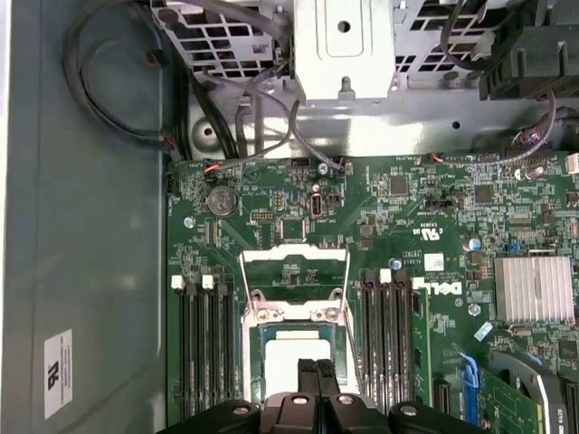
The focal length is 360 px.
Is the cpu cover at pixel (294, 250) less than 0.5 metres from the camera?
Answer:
yes
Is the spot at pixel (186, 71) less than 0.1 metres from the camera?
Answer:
no
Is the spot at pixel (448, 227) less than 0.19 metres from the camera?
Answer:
no
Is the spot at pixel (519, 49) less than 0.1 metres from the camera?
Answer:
no
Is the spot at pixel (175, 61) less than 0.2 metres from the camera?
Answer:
no
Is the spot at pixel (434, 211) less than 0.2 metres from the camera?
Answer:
no
